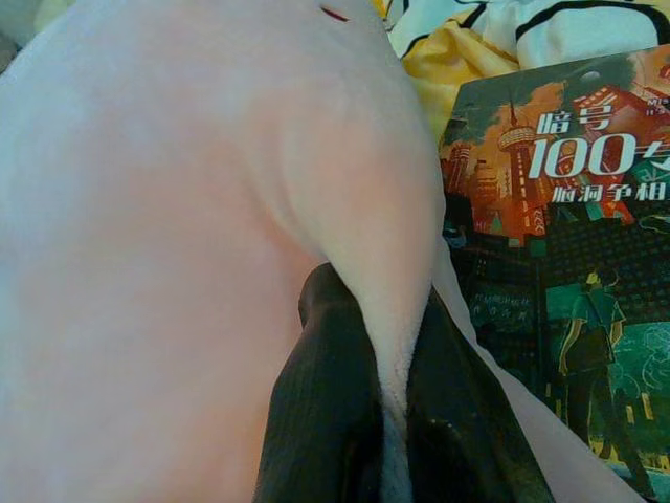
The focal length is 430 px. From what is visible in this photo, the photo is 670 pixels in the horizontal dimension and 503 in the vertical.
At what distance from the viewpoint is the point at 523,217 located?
19.3 centimetres

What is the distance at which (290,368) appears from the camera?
64mm

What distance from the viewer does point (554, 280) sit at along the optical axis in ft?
0.56

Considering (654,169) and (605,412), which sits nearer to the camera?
(605,412)

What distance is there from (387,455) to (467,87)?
244mm

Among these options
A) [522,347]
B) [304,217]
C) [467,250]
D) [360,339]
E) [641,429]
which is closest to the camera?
[360,339]

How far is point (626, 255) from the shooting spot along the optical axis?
0.528 feet

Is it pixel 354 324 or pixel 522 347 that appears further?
pixel 522 347

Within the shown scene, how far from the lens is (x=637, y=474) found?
5.07 inches

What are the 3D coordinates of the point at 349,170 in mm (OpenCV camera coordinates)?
(3, -15, 82)

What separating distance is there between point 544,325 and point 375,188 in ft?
0.40

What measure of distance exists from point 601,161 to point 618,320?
74 mm

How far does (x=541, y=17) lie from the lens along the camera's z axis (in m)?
0.25

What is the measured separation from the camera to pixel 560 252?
6.90 inches

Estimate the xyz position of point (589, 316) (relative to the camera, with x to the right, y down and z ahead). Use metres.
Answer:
(0.094, 0.025, 0.157)

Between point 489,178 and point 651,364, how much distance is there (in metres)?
0.11

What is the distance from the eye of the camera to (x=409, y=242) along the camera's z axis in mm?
71
